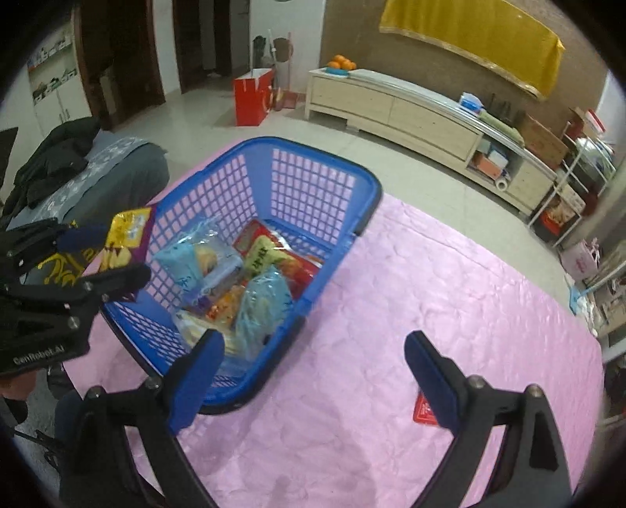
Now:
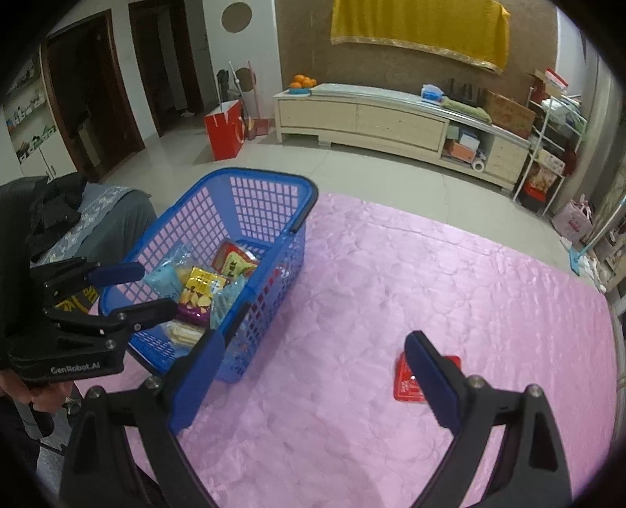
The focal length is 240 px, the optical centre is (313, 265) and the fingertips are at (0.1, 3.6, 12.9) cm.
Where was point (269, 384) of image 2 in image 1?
[288, 391]
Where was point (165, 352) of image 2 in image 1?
[172, 347]
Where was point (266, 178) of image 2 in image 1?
[318, 158]
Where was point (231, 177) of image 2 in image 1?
[275, 149]
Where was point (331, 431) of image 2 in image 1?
[346, 445]
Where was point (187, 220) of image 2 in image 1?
[216, 189]
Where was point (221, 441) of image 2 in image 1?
[227, 448]
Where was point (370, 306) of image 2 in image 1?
[403, 321]
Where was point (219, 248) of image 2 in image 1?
[245, 227]
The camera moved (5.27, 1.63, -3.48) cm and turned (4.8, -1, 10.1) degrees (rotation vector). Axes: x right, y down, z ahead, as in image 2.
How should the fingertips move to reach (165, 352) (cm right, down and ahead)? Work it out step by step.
In image 1: (172, 347)
Lens distortion: large, but it mostly cancels out here
With the camera's turn undone = (172, 347) rotated by (-4.8, 1, -10.1) degrees = (191, 393)
Shift in y = 393 − 352 = 41 px
Pixels from centre = 393 − 265 = 128 px
Depth = (focal length × move down − pixels from centre × move ahead) ÷ shift = (240 × 1.63 − 128 × (-3.48)) ÷ 41 = (391.2 − (-445.44)) ÷ 41 = 836.64 ÷ 41 = 20.4 cm
Right of the camera ≈ -15.5 cm
Down from the camera ≈ 9.1 cm
Offset = (right, down, depth) − fingertips = (-15.5, 9.1, 20.4) − (0.1, 3.6, 12.9) = (-15.6, 5.5, 7.5) cm
If I closed now, would that point be between the fingertips? no
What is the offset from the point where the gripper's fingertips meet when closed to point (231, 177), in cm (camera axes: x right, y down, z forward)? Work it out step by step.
In image 1: (275, 149)
Lens distortion: too large to triangulate
Depth by eye ≈ 30.5 cm
Right of the camera ≈ -11.5 cm
Down from the camera ≈ -12.2 cm
Offset = (right, down, depth) − fingertips = (-11.5, -12.2, 30.5) − (0.1, 3.6, 12.9) = (-11.6, -15.8, 17.6) cm
If I closed now, would that point be between the fingertips? no
